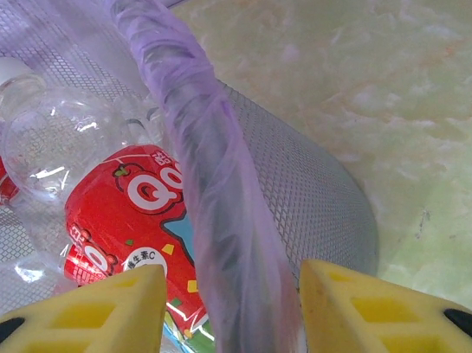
Where would you grab the label at pixel [126, 214], its left or right side, to pull it in toward the middle of the image? right
Panning which way, left or right, would be sensible if you want the label at pixel [126, 214] centred in the shot? left
